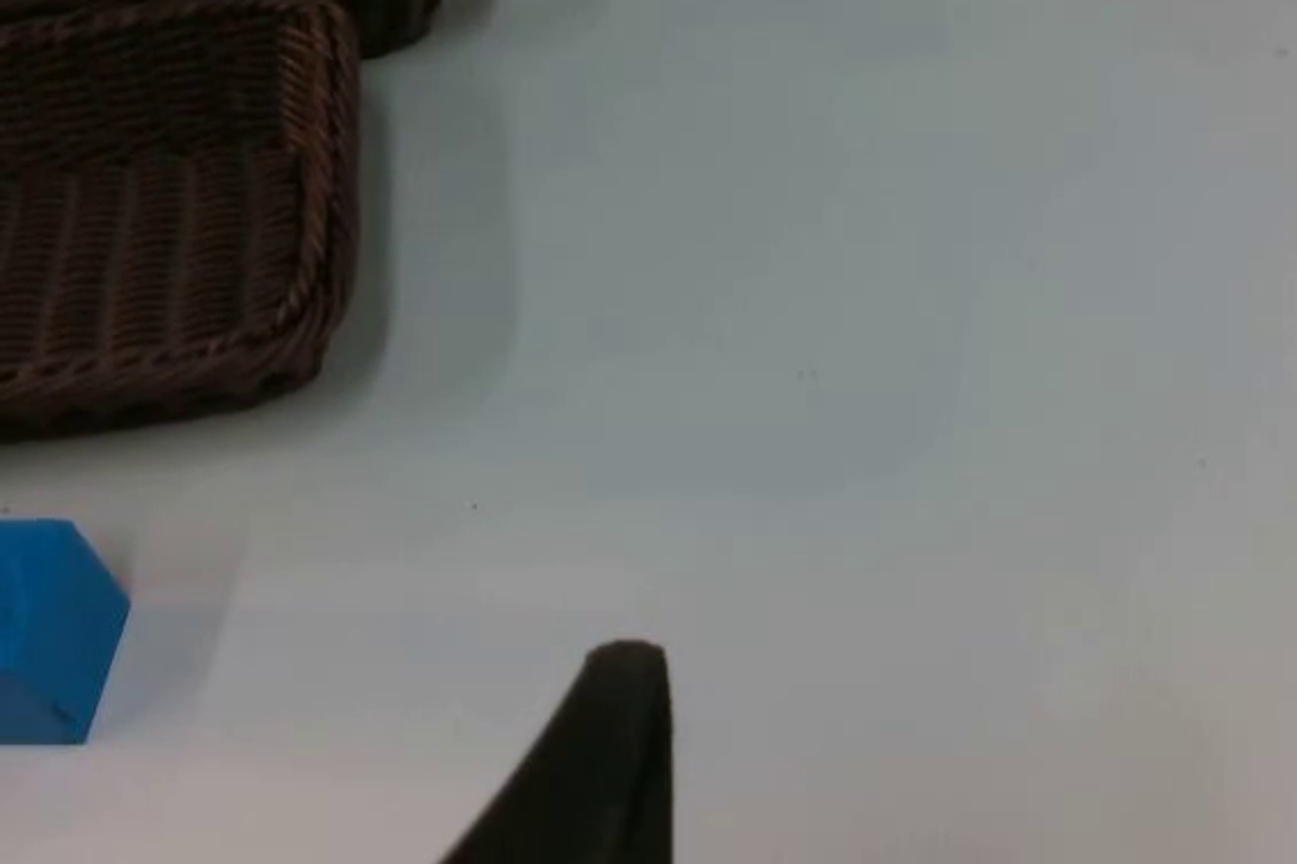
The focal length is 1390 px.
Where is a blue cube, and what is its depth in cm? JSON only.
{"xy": [63, 608], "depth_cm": 40.4}
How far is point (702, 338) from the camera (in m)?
0.506
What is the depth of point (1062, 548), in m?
0.442
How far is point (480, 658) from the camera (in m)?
0.428
